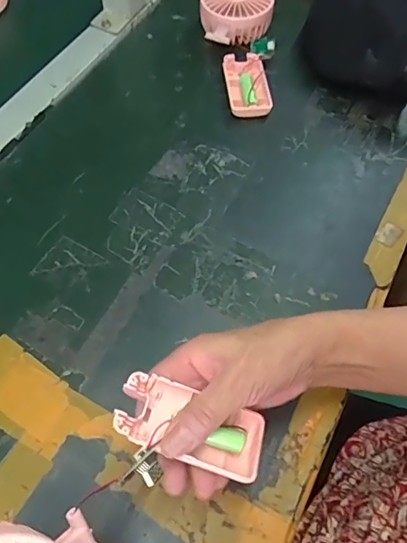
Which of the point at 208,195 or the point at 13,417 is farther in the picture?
the point at 208,195

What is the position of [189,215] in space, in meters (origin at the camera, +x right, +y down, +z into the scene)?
(-0.013, -0.054, 0.457)

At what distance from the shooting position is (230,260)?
17.00 inches

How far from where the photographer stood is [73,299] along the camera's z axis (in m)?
0.411

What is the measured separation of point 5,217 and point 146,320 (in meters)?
0.177

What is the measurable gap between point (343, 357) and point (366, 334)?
2.2 centimetres

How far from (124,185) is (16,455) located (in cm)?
26.2

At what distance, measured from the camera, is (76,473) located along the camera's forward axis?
34.0 cm

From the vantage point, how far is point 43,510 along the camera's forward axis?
0.328m

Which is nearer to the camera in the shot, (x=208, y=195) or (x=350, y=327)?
(x=350, y=327)

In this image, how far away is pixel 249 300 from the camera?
41.2cm

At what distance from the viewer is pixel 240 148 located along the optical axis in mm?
499

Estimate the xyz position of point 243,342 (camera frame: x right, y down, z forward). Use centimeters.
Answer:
(2.5, 4.4, 30.0)

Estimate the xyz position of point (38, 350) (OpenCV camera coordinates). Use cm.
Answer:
(-13.5, 6.4, 38.8)

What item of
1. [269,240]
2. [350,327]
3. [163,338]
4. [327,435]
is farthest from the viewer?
[269,240]

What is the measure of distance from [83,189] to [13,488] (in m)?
0.274

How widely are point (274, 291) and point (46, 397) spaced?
20.6 cm

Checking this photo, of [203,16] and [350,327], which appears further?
[203,16]

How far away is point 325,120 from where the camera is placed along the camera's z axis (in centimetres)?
52.7

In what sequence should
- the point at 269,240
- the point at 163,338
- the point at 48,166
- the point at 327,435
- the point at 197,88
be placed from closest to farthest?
the point at 327,435 → the point at 163,338 → the point at 269,240 → the point at 48,166 → the point at 197,88

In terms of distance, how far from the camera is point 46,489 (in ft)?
1.102

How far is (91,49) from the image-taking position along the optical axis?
1.858 ft

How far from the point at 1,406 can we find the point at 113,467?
101mm
